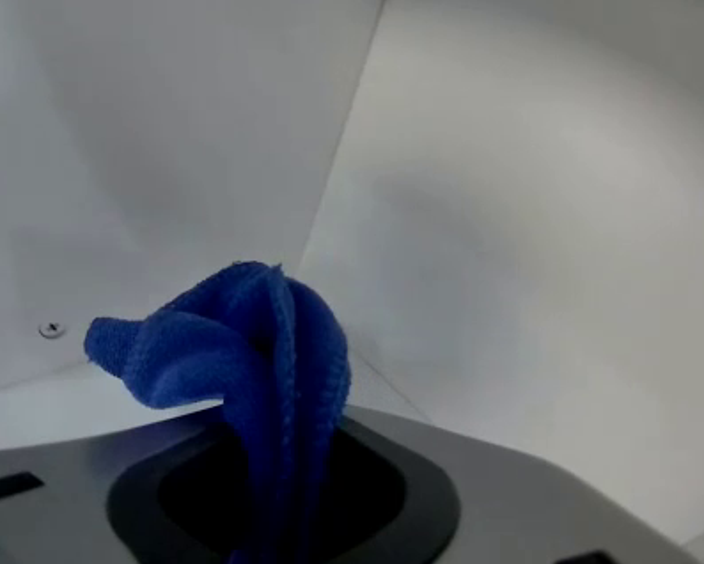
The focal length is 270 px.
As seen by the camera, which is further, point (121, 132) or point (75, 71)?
point (121, 132)

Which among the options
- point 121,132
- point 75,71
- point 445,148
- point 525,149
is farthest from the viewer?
point 445,148

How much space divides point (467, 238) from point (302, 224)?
117 millimetres

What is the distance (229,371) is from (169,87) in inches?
4.63

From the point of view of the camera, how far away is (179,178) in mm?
109

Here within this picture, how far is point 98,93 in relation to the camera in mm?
59

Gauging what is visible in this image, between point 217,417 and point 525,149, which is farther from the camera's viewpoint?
point 525,149

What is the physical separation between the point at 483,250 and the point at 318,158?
0.392 feet

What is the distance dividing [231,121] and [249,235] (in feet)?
0.248

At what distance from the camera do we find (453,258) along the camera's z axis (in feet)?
0.512

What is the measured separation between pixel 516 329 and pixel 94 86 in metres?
0.227

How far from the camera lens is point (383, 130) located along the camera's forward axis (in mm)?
157

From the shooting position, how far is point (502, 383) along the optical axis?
0.508 ft

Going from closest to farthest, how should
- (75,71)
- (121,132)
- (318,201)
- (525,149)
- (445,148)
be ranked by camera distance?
(75,71) → (121,132) → (525,149) → (445,148) → (318,201)

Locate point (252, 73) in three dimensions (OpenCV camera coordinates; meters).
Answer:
(-0.044, -0.104, 0.105)

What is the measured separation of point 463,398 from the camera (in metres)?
0.172

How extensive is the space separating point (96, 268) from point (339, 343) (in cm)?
12.5

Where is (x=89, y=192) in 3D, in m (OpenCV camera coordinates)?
(-0.109, -0.039, 0.076)

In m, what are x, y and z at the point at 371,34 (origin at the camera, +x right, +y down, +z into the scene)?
(0.021, -0.156, 0.136)

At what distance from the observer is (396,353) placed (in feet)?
0.643

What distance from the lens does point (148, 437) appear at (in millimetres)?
60

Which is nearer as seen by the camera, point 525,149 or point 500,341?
point 525,149

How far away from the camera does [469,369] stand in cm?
16.6
